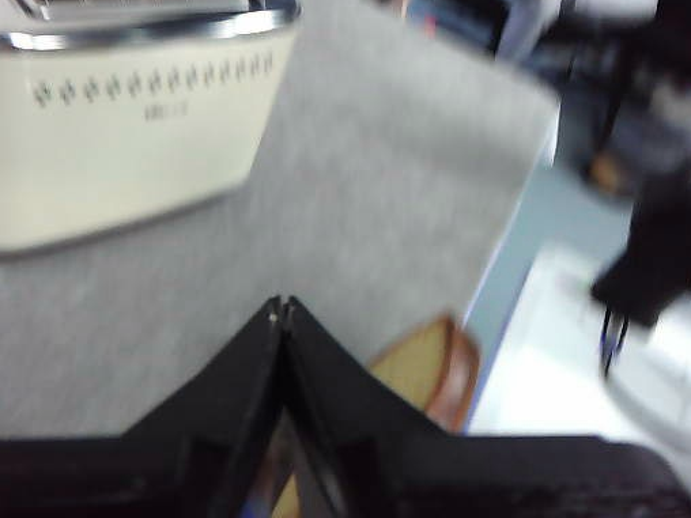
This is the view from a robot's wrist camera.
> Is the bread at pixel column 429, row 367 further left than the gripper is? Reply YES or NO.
NO
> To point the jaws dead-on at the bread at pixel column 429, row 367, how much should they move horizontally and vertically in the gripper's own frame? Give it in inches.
Right: 2.7 inches / down: 4.4 inches
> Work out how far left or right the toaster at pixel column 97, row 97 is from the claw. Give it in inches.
Left: 4.2 inches
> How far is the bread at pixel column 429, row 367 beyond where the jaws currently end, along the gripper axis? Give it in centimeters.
14.3 centimeters
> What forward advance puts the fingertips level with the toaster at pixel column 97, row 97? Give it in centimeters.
24.4 centimeters
